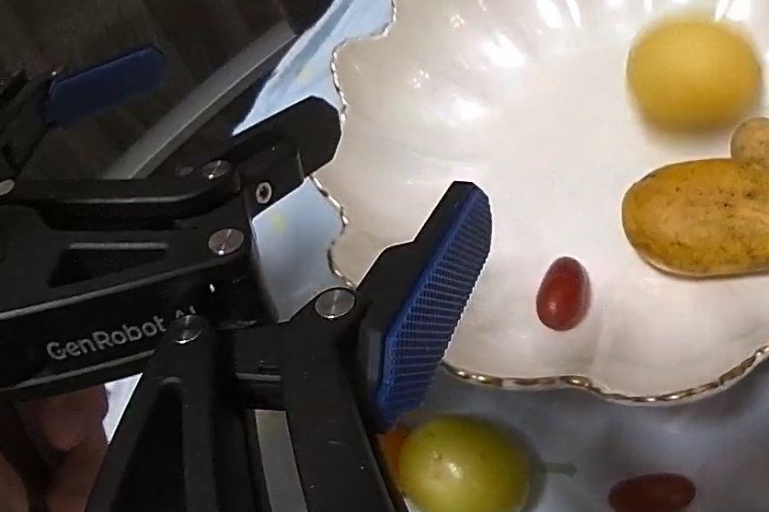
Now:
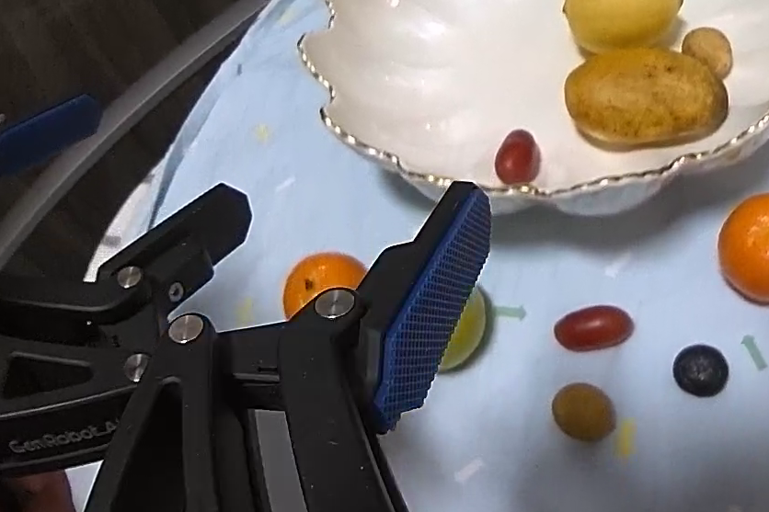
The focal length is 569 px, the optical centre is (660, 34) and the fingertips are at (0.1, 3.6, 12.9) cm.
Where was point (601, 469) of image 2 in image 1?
out of view
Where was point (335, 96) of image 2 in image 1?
[347, 221]
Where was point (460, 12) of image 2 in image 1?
[497, 88]
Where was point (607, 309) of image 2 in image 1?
[668, 476]
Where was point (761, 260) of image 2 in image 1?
out of view
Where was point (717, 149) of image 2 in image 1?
out of view
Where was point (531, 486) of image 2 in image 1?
out of view
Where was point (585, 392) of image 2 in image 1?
out of view
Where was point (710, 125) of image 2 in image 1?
out of view
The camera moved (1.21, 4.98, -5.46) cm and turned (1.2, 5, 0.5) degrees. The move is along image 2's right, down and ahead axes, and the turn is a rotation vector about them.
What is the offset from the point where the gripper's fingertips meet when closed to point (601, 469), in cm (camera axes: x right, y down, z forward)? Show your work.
Same point in image 1: out of view, so can't triangulate
Estimated depth: about 16.1 cm
Right of the camera: about -2.1 cm
Down from the camera: about 15.8 cm
Offset = (right, down, depth) - fingertips = (-2.1, 15.8, 16.1) - (0.1, 3.6, 12.9) = (-2.2, 12.2, 3.2) cm
Between the fingers? no
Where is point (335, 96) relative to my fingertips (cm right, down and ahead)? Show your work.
Same point in image 1: (347, 221)
Lens distortion: too large to triangulate
Estimated depth: about 23.2 cm
Right of the camera: about -15.1 cm
Down from the camera: about 2.9 cm
Offset = (right, down, depth) - fingertips = (-15.1, 2.9, 23.2) - (0.1, 3.6, 12.9) = (-15.2, -0.7, 10.3) cm
Between the fingers? no
